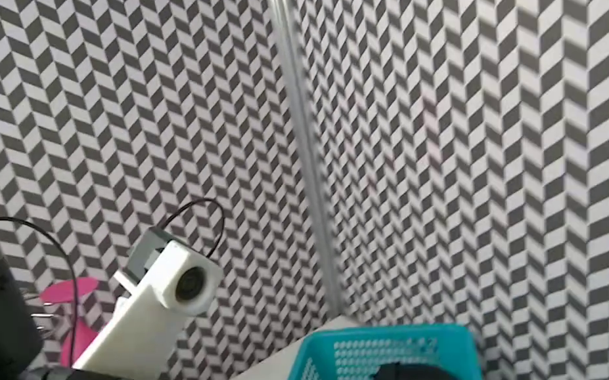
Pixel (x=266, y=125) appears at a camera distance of 33.8 inches.
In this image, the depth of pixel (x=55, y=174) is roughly 25.5 inches.
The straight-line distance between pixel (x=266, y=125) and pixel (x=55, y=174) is 15.1 inches.
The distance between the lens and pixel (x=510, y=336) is 25.0 inches.
